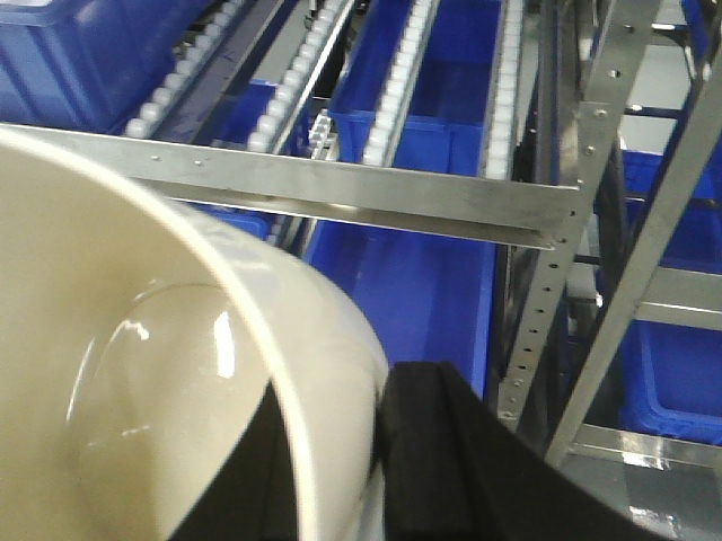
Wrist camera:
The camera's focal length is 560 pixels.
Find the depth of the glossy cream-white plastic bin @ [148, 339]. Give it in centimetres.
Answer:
16.8 cm.
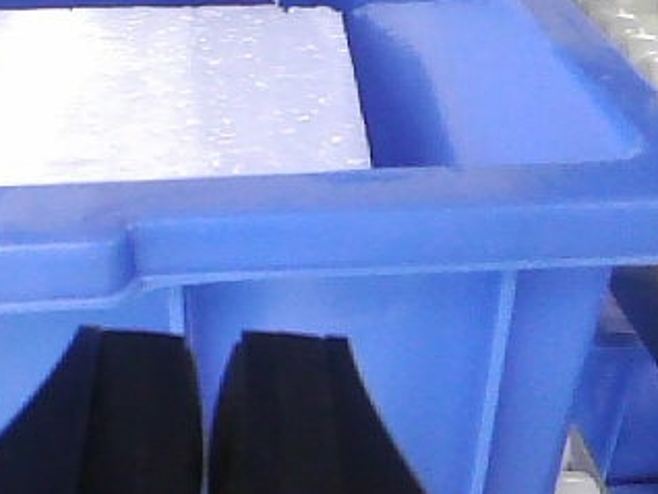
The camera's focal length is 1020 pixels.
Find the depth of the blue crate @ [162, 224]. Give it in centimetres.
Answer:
19.2 cm.
